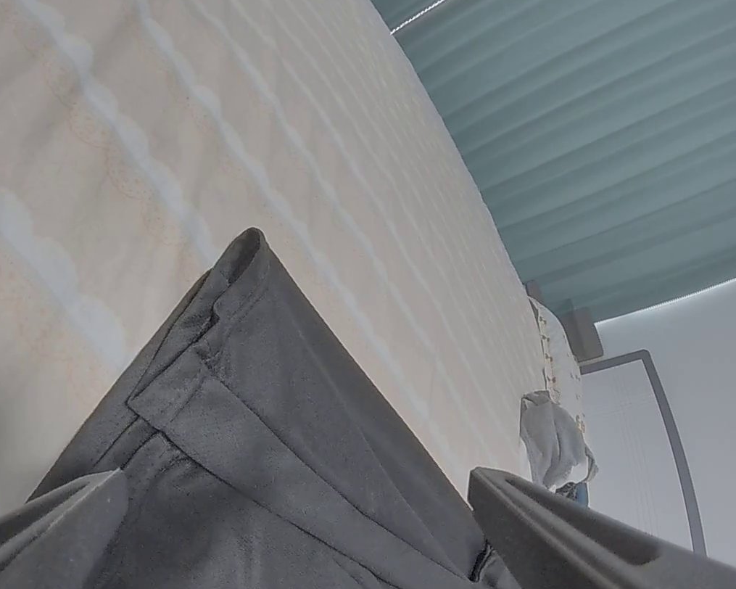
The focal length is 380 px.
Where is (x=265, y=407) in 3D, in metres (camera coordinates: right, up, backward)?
(-0.047, -0.054, -0.169)

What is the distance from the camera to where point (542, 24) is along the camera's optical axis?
1225 mm

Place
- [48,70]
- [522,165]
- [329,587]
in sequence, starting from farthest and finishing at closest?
[522,165], [329,587], [48,70]

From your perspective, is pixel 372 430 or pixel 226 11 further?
pixel 226 11

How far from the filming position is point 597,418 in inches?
57.12

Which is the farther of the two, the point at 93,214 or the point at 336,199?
the point at 336,199

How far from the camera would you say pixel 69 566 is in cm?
5.4

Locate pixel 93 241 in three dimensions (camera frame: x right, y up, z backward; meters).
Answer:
(-0.112, 0.023, -0.128)

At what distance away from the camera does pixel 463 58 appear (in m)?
1.370

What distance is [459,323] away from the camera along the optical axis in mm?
535

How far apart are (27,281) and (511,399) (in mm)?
771

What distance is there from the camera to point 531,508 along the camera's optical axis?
2.86 inches

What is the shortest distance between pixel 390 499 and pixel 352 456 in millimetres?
52

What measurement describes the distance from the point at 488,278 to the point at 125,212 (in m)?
0.824

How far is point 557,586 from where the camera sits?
5.8 centimetres

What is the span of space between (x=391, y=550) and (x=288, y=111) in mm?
349

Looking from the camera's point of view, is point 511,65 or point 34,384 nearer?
point 34,384

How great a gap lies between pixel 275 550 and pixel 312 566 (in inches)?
1.18

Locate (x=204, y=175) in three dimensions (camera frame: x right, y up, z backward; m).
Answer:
(-0.091, 0.069, -0.195)

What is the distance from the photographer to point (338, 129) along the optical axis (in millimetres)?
382

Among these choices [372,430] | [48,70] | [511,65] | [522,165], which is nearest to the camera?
[48,70]

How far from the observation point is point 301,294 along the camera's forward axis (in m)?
0.220

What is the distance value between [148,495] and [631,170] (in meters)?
1.924
